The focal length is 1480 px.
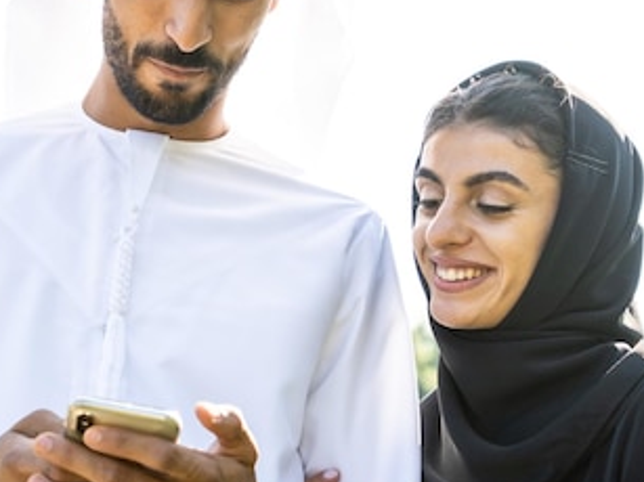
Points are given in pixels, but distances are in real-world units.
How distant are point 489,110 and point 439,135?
134 mm

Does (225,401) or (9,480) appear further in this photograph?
(225,401)

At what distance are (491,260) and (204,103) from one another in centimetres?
77

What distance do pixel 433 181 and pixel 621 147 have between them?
0.44 metres

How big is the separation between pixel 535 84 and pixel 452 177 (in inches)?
12.3

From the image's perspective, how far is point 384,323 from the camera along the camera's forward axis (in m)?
3.09

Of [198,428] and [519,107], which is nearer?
[198,428]

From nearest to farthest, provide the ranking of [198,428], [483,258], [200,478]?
[200,478]
[198,428]
[483,258]

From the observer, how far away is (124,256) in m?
2.89

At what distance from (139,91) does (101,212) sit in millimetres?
262

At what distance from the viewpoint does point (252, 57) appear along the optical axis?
362cm

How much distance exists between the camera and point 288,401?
290cm

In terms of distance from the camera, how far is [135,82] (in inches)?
119

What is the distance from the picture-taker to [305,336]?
2.95 metres

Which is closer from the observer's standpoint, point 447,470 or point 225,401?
point 225,401

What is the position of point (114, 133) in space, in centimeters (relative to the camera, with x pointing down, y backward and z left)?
(-23, -310, 44)

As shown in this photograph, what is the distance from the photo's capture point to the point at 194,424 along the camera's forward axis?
2.83 m

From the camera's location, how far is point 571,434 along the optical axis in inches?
125

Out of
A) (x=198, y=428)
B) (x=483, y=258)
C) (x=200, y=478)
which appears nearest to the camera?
(x=200, y=478)

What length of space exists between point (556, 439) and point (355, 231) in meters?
0.61

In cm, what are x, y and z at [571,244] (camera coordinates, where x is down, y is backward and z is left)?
(1, -335, -55)

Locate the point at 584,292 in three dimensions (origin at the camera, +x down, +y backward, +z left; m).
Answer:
(0.12, -3.41, -0.59)

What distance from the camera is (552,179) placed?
337cm
